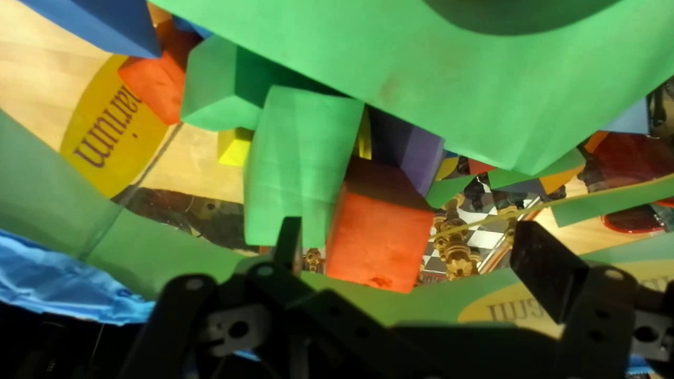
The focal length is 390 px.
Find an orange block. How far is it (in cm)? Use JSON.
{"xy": [382, 220], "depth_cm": 15.4}
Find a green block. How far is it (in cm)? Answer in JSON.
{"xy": [309, 120], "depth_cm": 15.0}
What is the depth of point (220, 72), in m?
0.164
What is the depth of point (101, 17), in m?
0.148
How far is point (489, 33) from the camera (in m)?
0.113
